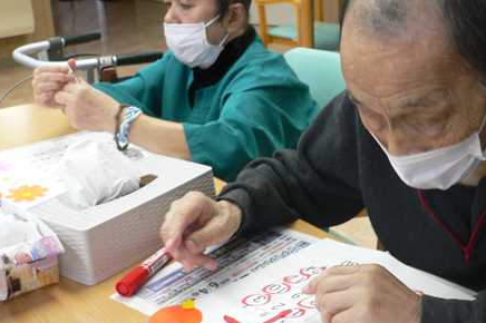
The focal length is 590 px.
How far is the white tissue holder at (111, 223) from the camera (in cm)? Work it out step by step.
Opposite edges: (58, 258), (214, 185)
Real size across the line of sight ≈ 29.3 cm
Apparent size = √((214 − 58)² + (258 − 185)²) = 172 px
Depth = focal length × real size ÷ apparent size = 590 × 29.3 ÷ 172 = 100.5 cm
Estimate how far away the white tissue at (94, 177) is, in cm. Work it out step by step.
Opposite edges: (68, 193), (132, 162)
Real size across the line of sight ≈ 12.9 cm
Apparent size = √((132 − 68)² + (193 − 162)²) = 71 px
Depth = focal length × real size ÷ apparent size = 590 × 12.9 ÷ 71 = 107.2 cm
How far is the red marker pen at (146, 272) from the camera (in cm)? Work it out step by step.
Opposite edges: (118, 293), (169, 253)
Real size across the line of sight ≈ 10.7 cm
Apparent size = √((169 − 118)² + (293 − 253)²) = 65 px
Depth = focal length × real size ÷ apparent size = 590 × 10.7 ÷ 65 = 97.1 cm
